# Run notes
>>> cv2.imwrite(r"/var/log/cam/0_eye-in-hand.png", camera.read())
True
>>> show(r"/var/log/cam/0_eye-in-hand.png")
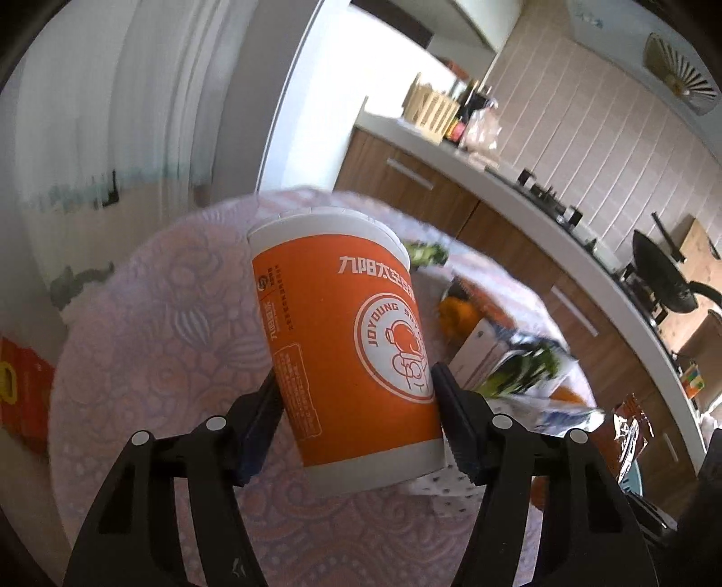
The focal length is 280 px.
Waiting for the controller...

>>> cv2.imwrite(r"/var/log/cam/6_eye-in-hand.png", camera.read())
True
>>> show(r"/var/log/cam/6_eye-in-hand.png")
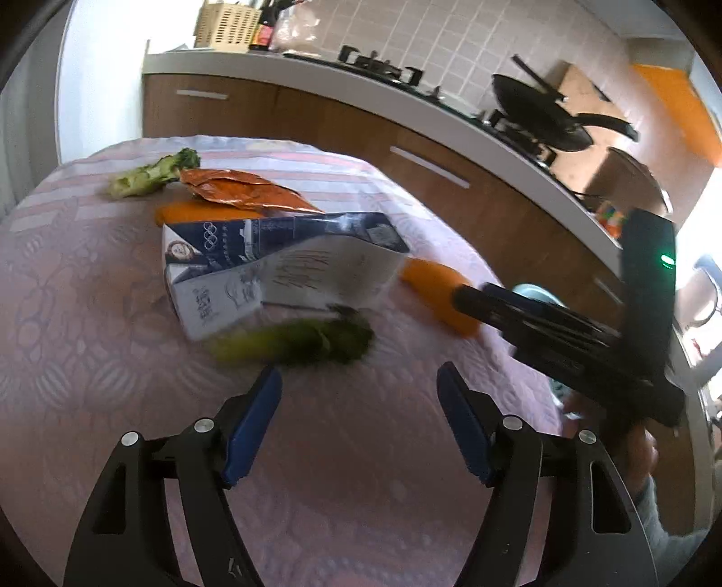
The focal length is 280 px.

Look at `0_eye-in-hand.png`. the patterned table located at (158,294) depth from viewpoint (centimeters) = 16
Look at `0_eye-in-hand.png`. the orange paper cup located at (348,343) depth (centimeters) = 9
